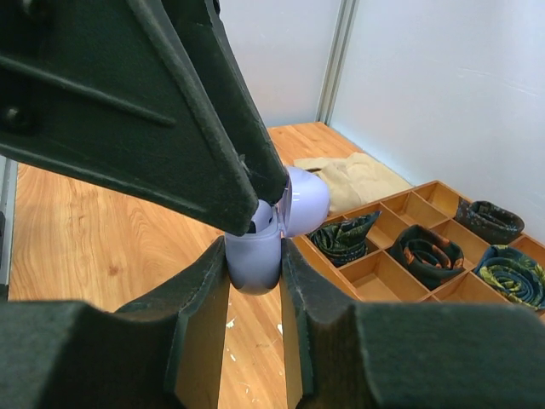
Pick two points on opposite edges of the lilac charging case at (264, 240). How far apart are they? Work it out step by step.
Real size ≈ 4.8 cm
Endpoints: (232, 283), (313, 175)
Apparent size = √((313 − 232)² + (283 − 175)²) = 135 px
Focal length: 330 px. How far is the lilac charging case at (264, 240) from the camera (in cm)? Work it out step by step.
Distance from the camera = focal length × real size / apparent size = 330 × 4.8 / 135 = 11.7 cm
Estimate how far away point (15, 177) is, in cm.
56.9
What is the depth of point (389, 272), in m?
0.45
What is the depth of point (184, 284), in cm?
9.2
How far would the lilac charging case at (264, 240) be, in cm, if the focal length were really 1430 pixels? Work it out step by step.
Distance from the camera = focal length × real size / apparent size = 1430 × 4.8 / 135 = 50.8 cm
